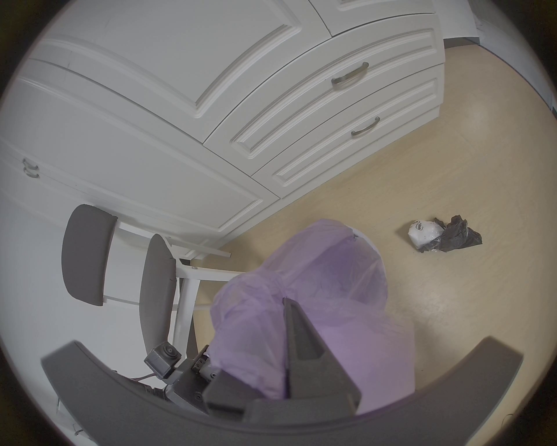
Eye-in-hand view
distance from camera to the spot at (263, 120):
328 mm.
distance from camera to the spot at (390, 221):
423 mm.
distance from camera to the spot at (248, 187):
526 mm.
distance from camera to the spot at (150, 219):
515 mm.
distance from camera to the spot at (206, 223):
649 mm.
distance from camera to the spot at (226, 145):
361 mm.
